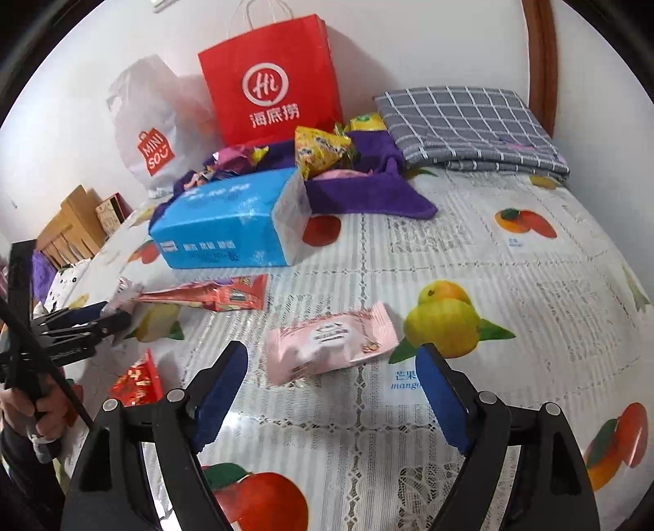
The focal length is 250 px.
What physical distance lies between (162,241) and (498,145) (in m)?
0.478

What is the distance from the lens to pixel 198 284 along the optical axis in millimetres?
178

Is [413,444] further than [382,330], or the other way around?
[382,330]

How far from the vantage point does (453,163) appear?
0.299 meters

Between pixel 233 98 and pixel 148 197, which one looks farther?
pixel 148 197

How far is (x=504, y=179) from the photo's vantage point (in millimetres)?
281

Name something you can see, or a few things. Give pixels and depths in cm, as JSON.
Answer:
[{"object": "folded checked cloth", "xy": [470, 126], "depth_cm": 33.6}, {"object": "pink snack packet", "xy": [330, 341], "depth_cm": 14.3}]

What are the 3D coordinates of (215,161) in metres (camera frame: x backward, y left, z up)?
(-0.359, 0.197, 0.196)

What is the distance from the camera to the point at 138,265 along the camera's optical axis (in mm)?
274

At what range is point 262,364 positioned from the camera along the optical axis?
151 mm

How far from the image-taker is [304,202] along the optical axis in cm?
24.8

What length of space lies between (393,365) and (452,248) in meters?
0.120

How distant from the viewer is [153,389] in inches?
5.00

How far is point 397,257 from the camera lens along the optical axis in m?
0.204

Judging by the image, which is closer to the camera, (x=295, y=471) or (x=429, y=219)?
(x=295, y=471)

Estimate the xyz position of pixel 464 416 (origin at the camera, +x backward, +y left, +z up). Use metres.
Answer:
(-0.061, -0.041, -0.043)

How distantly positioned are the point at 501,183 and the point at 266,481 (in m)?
0.401

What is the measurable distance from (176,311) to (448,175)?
0.362m
